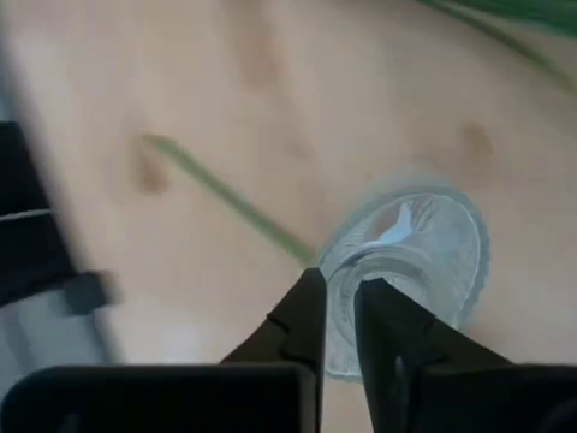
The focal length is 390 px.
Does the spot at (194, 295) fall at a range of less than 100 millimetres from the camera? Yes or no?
No.
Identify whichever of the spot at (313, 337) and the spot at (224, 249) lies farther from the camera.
The spot at (224, 249).
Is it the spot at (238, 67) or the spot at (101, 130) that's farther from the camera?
The spot at (101, 130).
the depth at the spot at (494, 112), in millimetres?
~155 millimetres.
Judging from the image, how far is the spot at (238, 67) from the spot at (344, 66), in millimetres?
~55 millimetres.
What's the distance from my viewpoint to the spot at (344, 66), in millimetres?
~175 millimetres.
